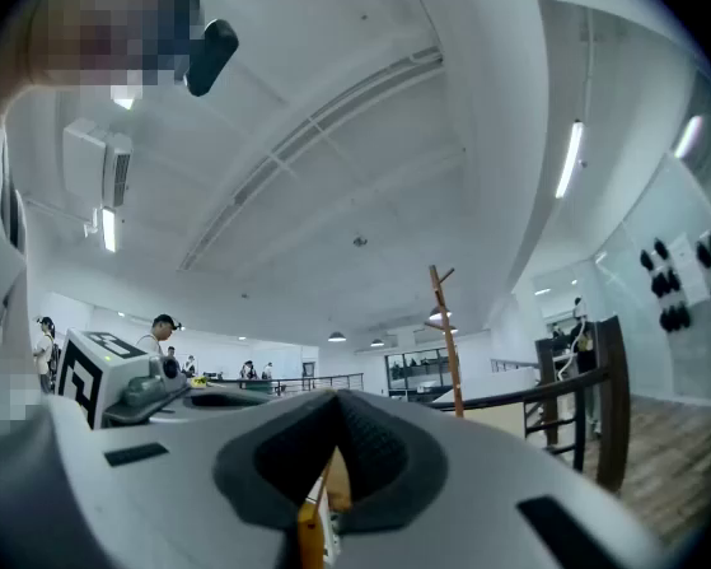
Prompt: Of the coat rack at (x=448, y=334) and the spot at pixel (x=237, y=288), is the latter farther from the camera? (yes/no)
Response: yes

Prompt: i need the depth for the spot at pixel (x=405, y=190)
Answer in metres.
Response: about 2.721 m

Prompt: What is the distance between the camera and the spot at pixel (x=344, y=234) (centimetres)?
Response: about 353.1 cm

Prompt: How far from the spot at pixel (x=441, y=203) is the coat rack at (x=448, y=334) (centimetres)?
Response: about 290.0 cm

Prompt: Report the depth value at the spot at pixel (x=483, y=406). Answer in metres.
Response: about 0.853 m

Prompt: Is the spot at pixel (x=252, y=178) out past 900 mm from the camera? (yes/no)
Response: yes

